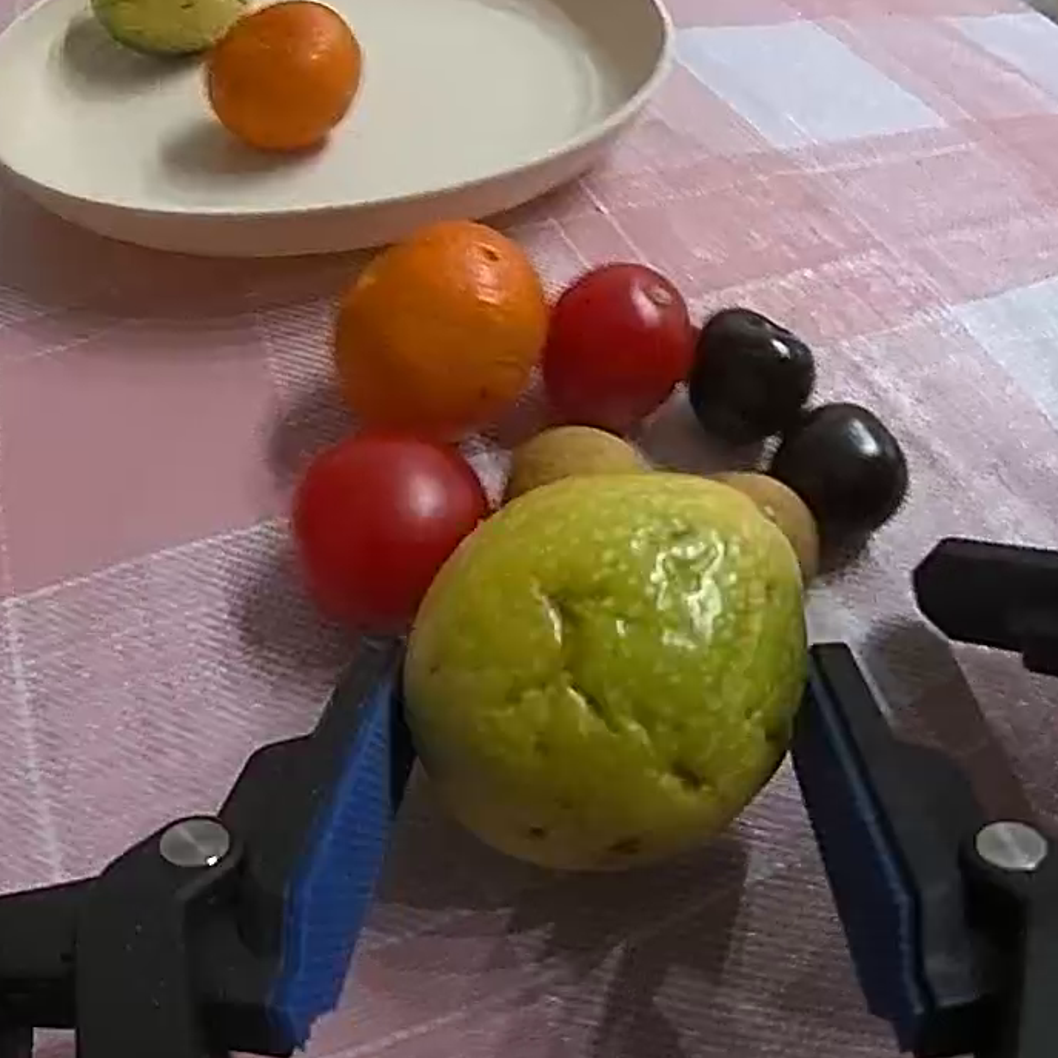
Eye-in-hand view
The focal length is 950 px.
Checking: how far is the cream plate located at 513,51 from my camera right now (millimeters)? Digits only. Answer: 282
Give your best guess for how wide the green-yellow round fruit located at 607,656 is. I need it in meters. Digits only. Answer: 0.047
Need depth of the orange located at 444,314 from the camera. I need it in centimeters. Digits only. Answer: 15.4
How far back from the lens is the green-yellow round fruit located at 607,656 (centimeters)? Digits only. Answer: 9.8
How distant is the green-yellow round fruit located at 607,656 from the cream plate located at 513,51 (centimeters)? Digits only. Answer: 23.2
